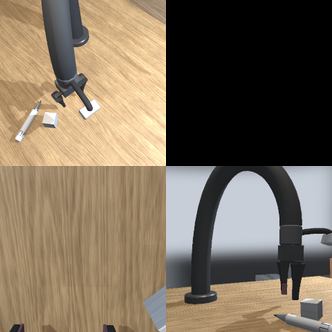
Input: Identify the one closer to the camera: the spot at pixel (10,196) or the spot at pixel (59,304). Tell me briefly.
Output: Going with the spot at pixel (10,196).
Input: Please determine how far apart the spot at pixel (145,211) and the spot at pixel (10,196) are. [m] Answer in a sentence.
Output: My estimate is 0.095 m.
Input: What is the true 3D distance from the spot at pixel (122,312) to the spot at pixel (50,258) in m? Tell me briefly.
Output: Around 0.077 m, point to point.
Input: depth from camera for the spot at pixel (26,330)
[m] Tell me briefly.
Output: Depth: 0.172 m.
